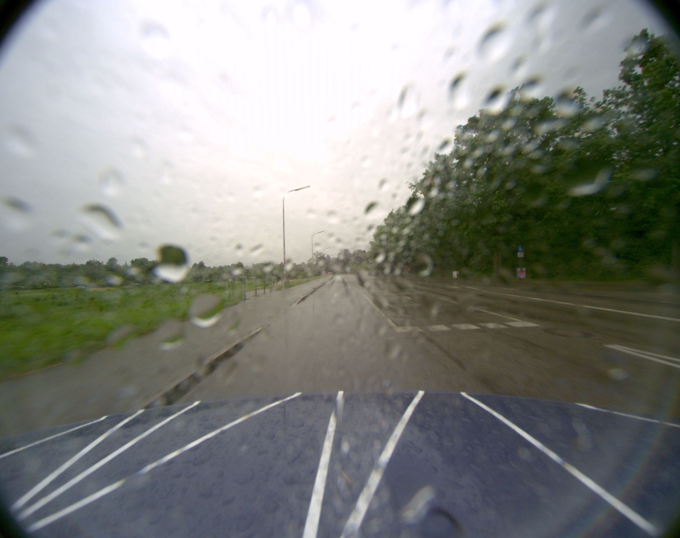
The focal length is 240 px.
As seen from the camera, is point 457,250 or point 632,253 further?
point 457,250

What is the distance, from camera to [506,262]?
91.2 feet

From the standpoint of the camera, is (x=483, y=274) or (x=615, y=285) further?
(x=483, y=274)

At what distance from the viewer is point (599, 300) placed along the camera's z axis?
9398mm

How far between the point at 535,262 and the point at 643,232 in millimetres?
6921

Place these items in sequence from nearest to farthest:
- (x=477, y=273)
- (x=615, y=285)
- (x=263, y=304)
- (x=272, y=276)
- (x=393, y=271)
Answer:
(x=263, y=304)
(x=615, y=285)
(x=477, y=273)
(x=272, y=276)
(x=393, y=271)

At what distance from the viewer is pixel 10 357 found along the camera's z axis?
12.4ft

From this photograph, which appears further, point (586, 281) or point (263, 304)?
point (586, 281)

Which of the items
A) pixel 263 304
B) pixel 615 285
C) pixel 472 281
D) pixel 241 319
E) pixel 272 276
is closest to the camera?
pixel 241 319

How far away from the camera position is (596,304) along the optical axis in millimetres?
9218

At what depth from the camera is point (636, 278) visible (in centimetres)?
1632

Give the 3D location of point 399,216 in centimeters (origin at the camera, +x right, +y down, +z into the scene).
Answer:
(937, -878, 3838)

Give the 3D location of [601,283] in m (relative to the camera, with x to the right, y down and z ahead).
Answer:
(19.17, 0.84, 17.57)

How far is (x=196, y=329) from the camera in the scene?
6.55 m

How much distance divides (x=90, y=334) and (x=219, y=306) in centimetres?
414

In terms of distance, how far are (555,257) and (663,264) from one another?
630cm

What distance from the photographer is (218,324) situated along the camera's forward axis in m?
7.27

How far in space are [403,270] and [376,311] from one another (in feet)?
153

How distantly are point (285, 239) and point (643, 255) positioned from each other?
2589cm

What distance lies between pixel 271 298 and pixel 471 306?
32.9 ft

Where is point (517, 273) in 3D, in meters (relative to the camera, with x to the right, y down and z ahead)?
(18.35, 0.22, 24.90)

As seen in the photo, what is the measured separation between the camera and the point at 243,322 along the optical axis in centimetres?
771

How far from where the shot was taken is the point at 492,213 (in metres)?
20.8
